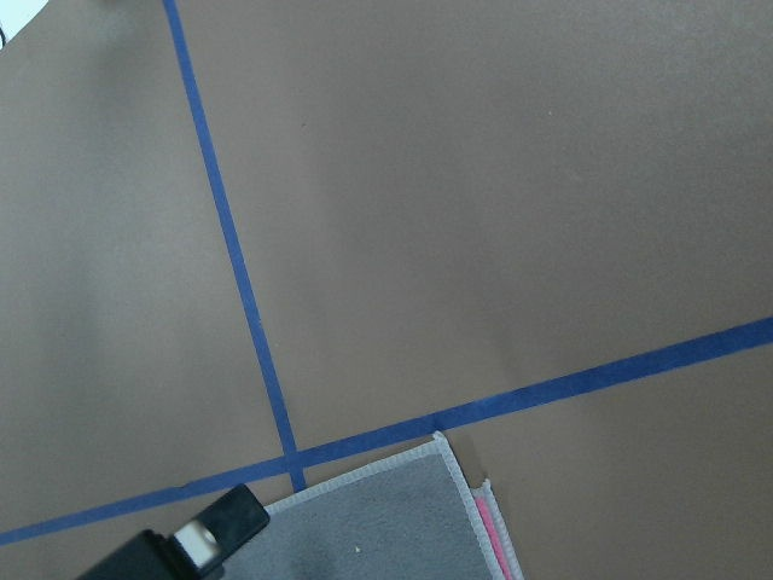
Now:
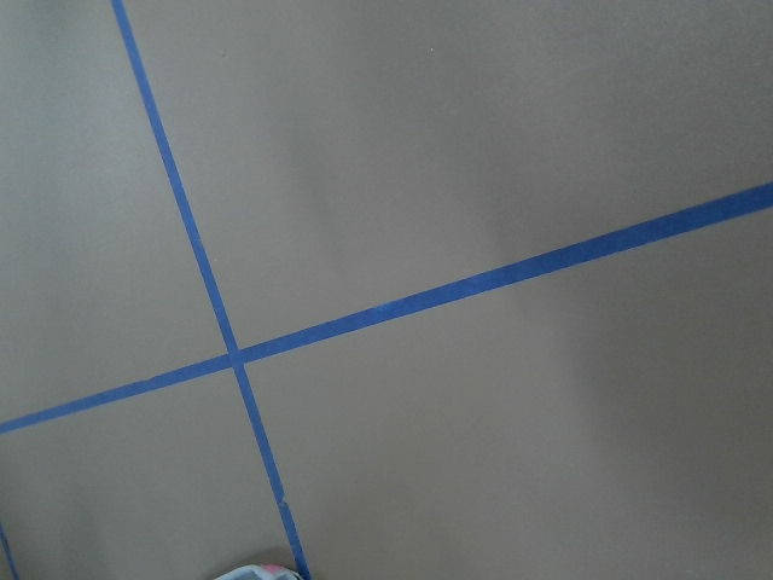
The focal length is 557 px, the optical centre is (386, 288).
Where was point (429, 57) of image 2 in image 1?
[545, 121]
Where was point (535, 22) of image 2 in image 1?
[674, 82]
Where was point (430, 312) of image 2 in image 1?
[546, 408]
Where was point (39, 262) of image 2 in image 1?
[67, 346]
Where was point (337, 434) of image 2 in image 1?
[421, 561]
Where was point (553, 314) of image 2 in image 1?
[711, 413]
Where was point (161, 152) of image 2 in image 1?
[222, 226]
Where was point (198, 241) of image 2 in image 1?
[258, 323]
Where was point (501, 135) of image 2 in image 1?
[636, 203]
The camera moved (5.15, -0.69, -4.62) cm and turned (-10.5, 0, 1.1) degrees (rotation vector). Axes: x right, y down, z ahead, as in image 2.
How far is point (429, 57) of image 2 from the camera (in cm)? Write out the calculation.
Match in image 1: (545, 121)
Lens distortion: small
Without the rotation = (545, 121) rotated by (10.5, 0, -1.1) degrees = (553, -2)
Parallax in x = 553 - 429 = 124 px
Pixels from centre = 553 - 386 = 167 px
Depth = (focal length * move right - pixels from centre * move ahead) / parallax = (557 * 5.15 - 167 * (-4.62)) / 124 = (2868.55 - (-771.54)) / 124 = 3640.09 / 124 = 29.4 cm
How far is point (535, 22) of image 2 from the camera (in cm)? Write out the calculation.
Match in image 1: (674, 82)
Lens distortion: small
Without the rotation = (674, 82) rotated by (10.5, 0, -1.1) degrees = (695, -50)
Parallax in x = 695 - 535 = 160 px
Pixels from centre = 695 - 386 = 309 px
Depth = (focal length * move right - pixels from centre * move ahead) / parallax = (557 * 5.15 - 309 * (-4.62)) / 160 = (2868.55 - (-1427.58)) / 160 = 4296.13 / 160 = 26.9 cm
